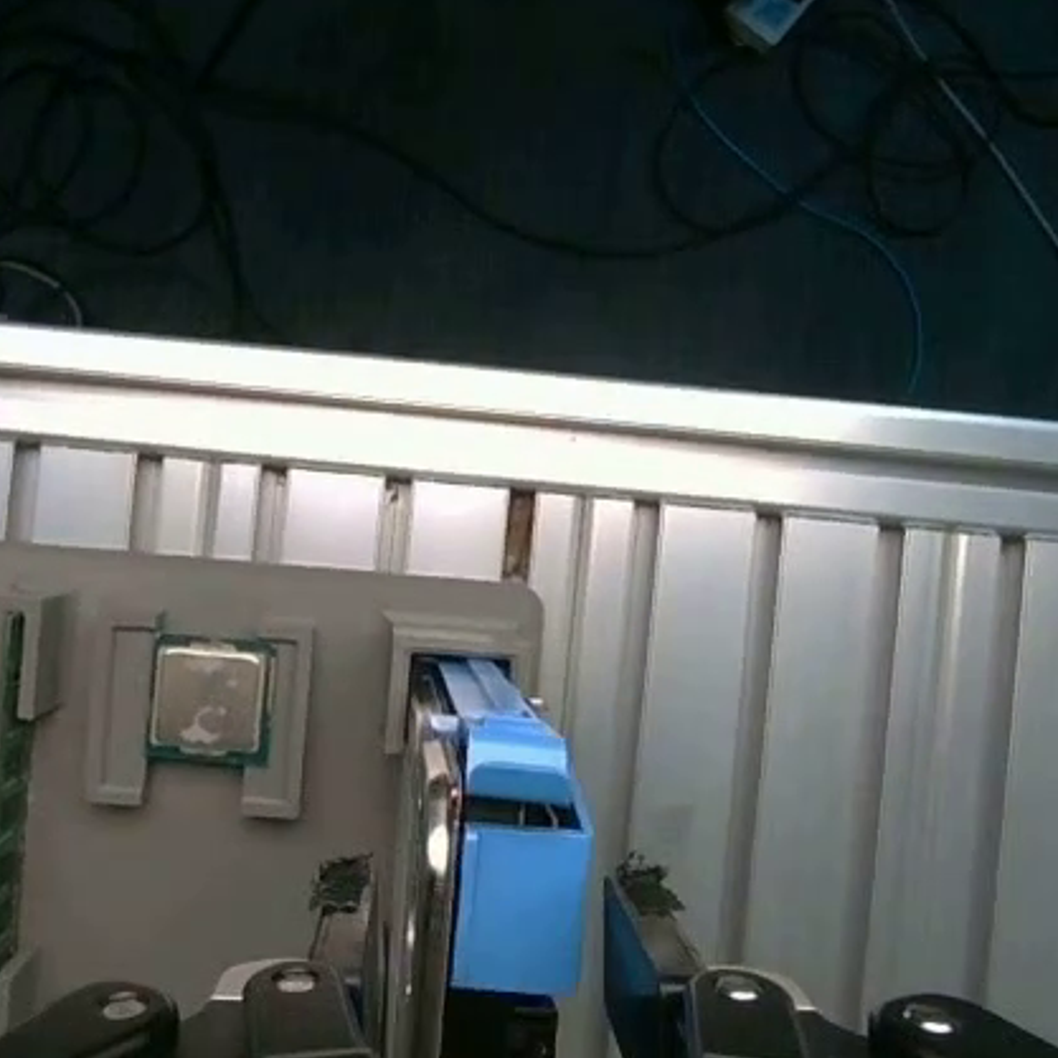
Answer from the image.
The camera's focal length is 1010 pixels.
Operator: The processor chip width? Reply in plain English.
Robot: The real-world width of the processor chip is close to 1.3in.
